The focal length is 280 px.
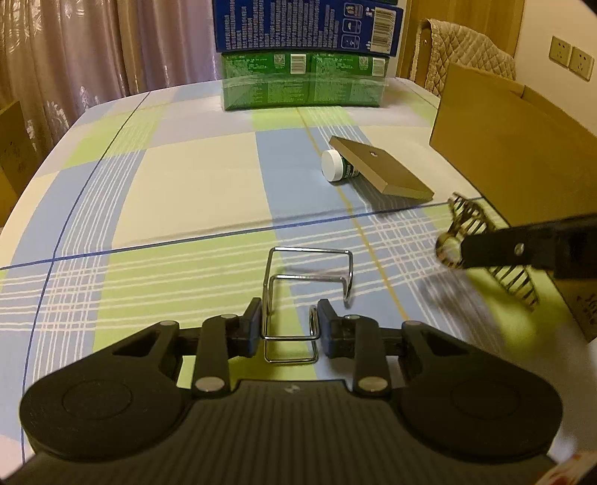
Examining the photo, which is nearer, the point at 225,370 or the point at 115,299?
the point at 225,370

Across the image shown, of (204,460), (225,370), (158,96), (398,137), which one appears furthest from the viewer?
(158,96)

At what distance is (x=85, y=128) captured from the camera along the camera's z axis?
0.38 m

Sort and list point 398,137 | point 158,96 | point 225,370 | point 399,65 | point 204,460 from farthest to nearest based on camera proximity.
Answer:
point 399,65, point 158,96, point 398,137, point 225,370, point 204,460

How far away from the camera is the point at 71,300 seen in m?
0.17

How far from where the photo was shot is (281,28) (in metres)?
0.31

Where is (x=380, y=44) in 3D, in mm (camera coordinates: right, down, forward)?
(136, -297, 342)

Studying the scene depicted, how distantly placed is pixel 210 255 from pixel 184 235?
0.03 metres

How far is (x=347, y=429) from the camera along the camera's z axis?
0.151 feet

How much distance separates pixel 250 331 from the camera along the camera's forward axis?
106mm

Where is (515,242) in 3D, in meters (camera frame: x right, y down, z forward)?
(0.102, 0.003, 0.097)

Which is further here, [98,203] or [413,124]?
[413,124]

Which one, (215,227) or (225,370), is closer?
(225,370)

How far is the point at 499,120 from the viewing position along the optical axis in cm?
21.8

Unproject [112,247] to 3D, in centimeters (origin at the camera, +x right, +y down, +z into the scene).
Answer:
(-15.8, 1.0, 20.8)

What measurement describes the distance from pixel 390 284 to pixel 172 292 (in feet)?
0.52

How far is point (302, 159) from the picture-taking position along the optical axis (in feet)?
0.99

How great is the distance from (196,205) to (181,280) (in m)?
0.08

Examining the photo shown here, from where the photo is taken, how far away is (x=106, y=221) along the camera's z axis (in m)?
0.23

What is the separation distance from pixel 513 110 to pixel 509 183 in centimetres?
8.0

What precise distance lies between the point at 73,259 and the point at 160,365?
0.687 ft

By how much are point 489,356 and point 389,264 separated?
0.15 m

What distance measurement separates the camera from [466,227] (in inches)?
5.58
